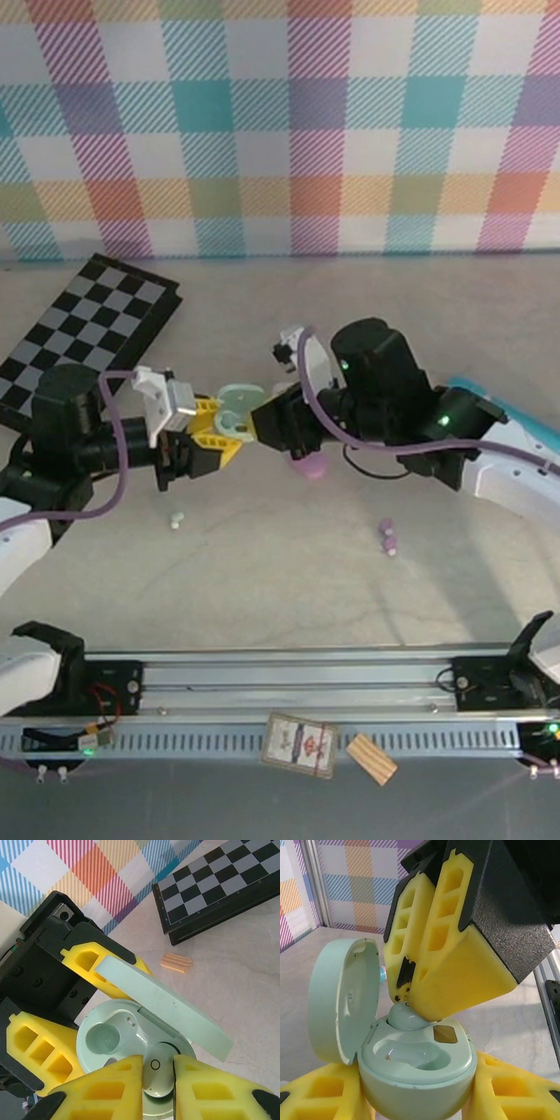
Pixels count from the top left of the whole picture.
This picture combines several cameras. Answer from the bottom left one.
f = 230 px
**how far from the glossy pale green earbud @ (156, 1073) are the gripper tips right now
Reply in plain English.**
The glossy pale green earbud @ (156, 1073) is located 0.3 centimeters from the end effector's fingertips.

